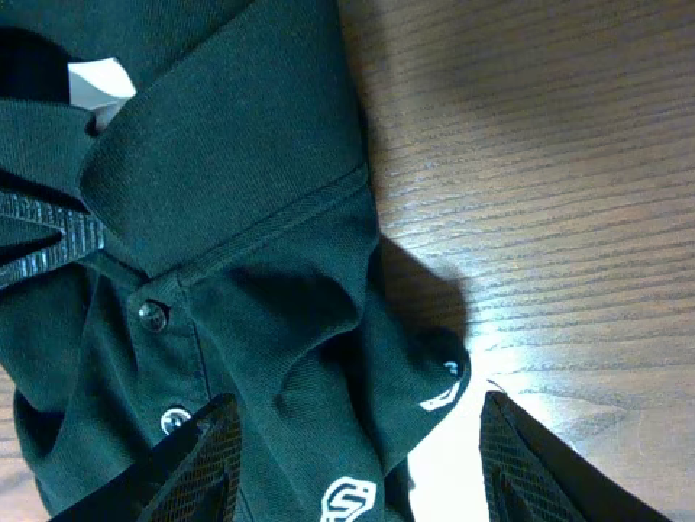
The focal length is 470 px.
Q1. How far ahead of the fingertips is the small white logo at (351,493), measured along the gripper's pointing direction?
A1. Looks like 1.9 in.

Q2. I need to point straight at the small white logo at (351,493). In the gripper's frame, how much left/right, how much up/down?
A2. The gripper should go 0.1 in to the left and 3.1 in down.

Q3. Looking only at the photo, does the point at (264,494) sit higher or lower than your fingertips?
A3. The point at (264,494) is lower in the photo.

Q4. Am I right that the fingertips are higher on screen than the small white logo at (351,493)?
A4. Yes.

